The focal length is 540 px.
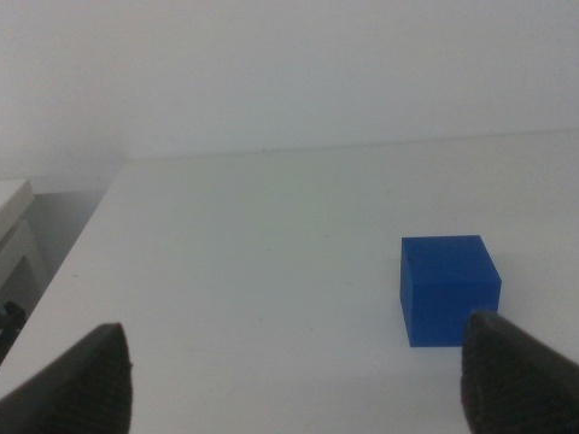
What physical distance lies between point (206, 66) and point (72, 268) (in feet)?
0.857

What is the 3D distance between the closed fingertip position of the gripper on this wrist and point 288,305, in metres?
0.270

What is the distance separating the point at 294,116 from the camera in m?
0.615

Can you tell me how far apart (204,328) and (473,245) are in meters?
0.184

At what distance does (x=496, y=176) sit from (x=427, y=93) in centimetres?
12.9

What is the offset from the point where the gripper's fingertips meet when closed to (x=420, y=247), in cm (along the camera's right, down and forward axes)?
(7.7, -1.0, 22.0)

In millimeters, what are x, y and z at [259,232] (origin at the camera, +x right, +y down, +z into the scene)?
(-26, 13, 477)

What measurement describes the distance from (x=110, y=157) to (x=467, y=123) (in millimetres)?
413

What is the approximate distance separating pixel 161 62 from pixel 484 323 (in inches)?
21.45

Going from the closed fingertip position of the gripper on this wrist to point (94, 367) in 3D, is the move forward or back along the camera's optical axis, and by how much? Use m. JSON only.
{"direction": "back", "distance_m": 0.020}

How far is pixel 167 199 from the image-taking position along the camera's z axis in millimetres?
551

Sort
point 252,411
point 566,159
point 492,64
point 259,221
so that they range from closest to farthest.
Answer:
point 252,411 → point 259,221 → point 566,159 → point 492,64

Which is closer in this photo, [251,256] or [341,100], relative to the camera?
[251,256]

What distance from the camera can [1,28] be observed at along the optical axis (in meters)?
0.573

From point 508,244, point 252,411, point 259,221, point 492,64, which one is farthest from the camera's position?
point 492,64

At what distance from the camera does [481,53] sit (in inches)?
22.71

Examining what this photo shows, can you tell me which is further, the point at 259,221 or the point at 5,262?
the point at 5,262

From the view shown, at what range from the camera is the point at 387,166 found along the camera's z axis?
22.45 inches

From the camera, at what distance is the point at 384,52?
0.578 m

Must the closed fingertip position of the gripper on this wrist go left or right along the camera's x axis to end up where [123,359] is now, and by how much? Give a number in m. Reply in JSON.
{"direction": "left", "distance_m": 0.038}

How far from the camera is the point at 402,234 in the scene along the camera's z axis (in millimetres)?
454

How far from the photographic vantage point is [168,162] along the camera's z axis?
63.6 cm

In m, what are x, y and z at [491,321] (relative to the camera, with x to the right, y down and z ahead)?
(0.040, 0.021, 0.108)

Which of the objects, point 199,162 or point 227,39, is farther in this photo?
point 199,162

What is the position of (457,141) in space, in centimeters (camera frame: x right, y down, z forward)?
(18.7, -8.4, 61.0)

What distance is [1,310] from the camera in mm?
590

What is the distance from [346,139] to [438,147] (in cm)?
10.2
